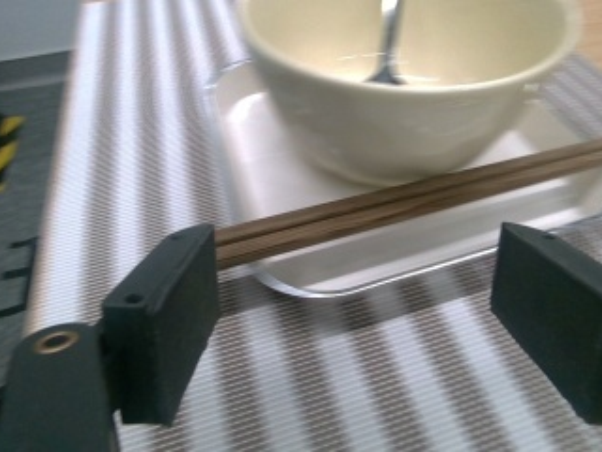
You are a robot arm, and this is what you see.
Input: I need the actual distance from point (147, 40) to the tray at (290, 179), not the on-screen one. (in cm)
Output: Looks like 17.2 cm.
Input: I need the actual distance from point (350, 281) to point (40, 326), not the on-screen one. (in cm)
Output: Looks like 11.3 cm.
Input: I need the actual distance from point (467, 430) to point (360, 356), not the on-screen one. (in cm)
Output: Looks like 3.8 cm.
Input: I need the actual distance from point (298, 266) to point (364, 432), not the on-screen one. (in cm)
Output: Looks like 6.1 cm.
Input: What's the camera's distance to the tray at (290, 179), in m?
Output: Somewhere near 0.184 m.
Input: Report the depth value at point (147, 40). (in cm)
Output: Maybe 27.8 cm.
